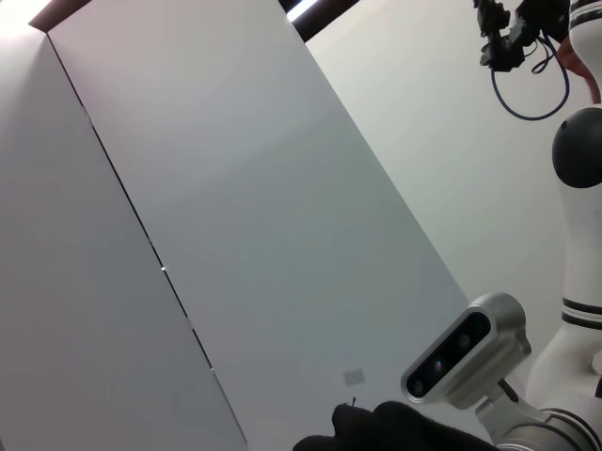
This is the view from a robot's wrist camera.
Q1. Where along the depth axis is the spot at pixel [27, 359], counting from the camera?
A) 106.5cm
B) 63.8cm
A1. B) 63.8cm

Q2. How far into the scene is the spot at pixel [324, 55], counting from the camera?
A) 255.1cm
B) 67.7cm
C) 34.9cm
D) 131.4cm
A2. A) 255.1cm

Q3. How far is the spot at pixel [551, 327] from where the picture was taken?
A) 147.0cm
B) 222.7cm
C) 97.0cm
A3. B) 222.7cm

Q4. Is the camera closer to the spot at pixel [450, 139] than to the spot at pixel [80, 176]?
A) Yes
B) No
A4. B) No

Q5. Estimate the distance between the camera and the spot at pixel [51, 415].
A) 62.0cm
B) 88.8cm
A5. A) 62.0cm

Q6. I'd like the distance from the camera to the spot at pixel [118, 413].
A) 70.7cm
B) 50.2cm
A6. A) 70.7cm

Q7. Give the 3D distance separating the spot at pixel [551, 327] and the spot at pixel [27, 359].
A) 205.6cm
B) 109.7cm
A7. A) 205.6cm

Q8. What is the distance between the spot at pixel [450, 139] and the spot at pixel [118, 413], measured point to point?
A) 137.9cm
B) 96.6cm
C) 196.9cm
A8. C) 196.9cm

